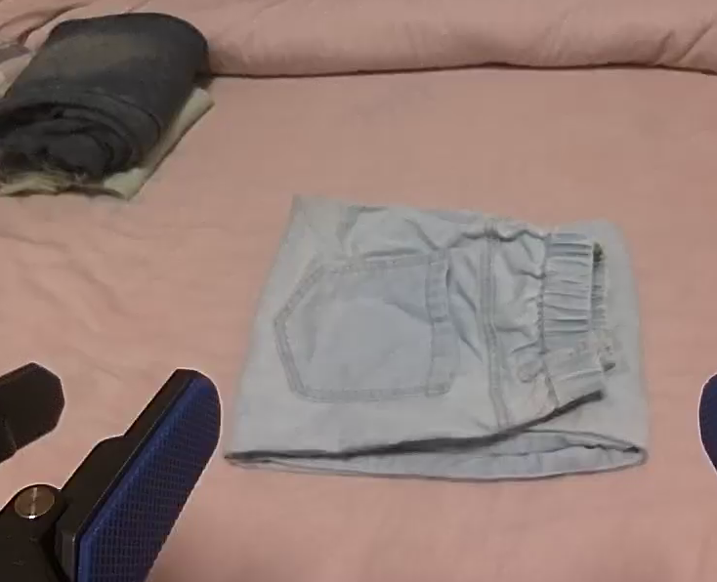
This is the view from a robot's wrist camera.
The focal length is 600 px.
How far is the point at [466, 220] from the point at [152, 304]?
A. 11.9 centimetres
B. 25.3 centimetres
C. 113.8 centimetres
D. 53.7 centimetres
B

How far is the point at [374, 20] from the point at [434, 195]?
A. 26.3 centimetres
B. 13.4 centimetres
A

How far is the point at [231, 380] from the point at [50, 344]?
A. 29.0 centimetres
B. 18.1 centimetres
B

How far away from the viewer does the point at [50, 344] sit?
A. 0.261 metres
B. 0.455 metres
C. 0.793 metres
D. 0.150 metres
B

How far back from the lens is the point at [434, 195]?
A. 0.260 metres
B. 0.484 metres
B

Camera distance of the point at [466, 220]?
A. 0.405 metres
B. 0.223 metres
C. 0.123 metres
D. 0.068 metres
A

